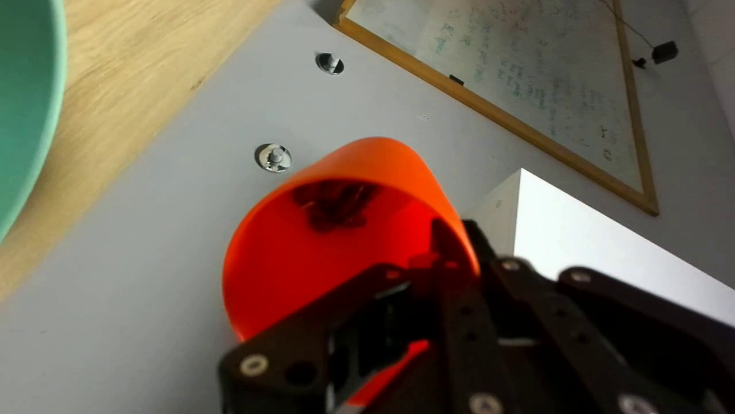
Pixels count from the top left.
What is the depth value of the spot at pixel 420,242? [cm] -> 21.7 cm
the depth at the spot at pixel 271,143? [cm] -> 69.7 cm
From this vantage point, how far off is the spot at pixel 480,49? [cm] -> 106.2 cm
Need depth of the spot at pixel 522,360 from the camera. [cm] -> 9.1 cm
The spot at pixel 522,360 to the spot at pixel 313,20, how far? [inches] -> 35.1 in
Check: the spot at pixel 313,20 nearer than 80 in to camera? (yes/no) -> Yes
